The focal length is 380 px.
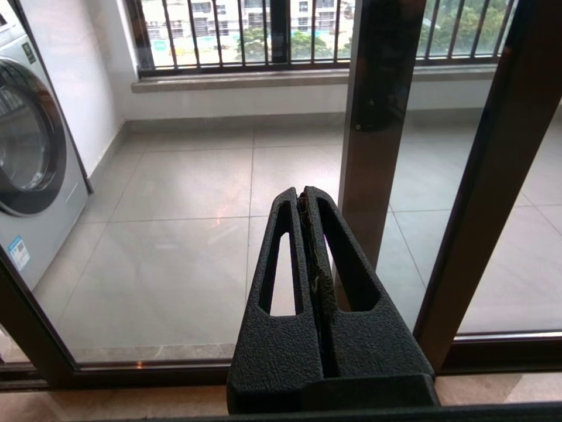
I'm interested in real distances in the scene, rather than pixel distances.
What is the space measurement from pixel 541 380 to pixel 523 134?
2.645ft

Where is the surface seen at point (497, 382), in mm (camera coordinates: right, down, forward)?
(590, 466, 1025)

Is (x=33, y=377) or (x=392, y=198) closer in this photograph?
(x=392, y=198)

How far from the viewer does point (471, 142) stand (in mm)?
606

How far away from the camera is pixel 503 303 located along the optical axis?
117.4 centimetres

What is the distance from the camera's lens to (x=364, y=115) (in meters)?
0.57

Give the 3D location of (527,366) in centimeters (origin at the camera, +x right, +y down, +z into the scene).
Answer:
(68.1, 42.8, 104.1)

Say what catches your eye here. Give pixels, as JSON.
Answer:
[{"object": "white washing machine", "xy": [0, 128]}]

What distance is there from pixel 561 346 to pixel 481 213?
62.8 cm

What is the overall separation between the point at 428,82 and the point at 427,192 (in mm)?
204

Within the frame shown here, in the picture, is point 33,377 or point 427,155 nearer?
point 427,155

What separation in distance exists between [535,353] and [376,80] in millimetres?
926

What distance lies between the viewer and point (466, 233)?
71.4cm

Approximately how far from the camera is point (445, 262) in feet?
2.52

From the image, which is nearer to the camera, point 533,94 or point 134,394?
point 533,94

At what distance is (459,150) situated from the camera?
61.7 centimetres

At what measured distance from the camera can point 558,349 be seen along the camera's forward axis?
102.4cm

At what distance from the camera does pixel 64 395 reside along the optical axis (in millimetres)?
965
